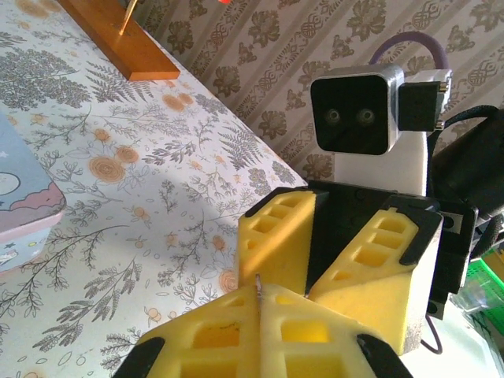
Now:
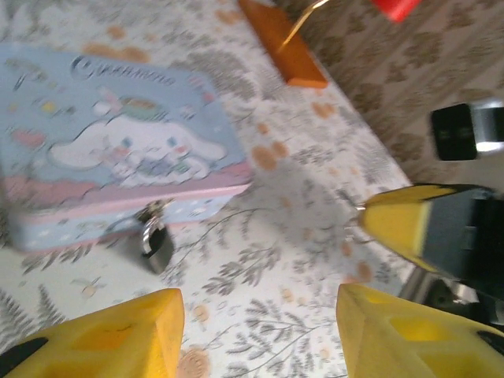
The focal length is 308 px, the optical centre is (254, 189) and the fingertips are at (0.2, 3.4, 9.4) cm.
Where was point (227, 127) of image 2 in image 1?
[22, 150]
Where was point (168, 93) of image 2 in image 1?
out of view
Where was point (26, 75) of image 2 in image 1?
out of view
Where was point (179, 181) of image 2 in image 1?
out of view
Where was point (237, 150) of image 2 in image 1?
[36, 176]
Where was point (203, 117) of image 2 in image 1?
out of view
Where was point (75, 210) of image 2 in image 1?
out of view
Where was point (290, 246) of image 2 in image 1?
[152, 259]
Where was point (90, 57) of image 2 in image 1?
out of view
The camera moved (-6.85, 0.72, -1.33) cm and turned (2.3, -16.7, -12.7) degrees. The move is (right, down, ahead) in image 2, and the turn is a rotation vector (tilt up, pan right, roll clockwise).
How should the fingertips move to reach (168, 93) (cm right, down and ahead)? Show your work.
Same point in image 1: out of view, so can't triangulate
Depth by eye ≈ 26.2 cm
Right of the camera = (x − centre x) × depth ÷ focal length = (168 − 254) × 26.2 ÷ 308 = -7.3 cm
Down from the camera = (y − centre y) × depth ÷ focal length = (93 − 189) × 26.2 ÷ 308 = -8.2 cm
Offset = (right, down, depth) − fingertips = (-7.3, -8.2, 26.2) − (0.2, 3.4, 9.4) = (-7.5, -11.6, 16.8) cm
Between the fingers? no
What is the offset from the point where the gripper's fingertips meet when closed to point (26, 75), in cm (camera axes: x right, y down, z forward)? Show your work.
Same point in image 1: out of view, so can't triangulate
Depth by eye ≈ 19.8 cm
Right of the camera ≈ -14.9 cm
Down from the camera ≈ -7.4 cm
Offset = (right, down, depth) − fingertips = (-14.9, -7.4, 19.8) − (0.2, 3.4, 9.4) = (-15.1, -10.8, 10.4) cm
Between the fingers? no
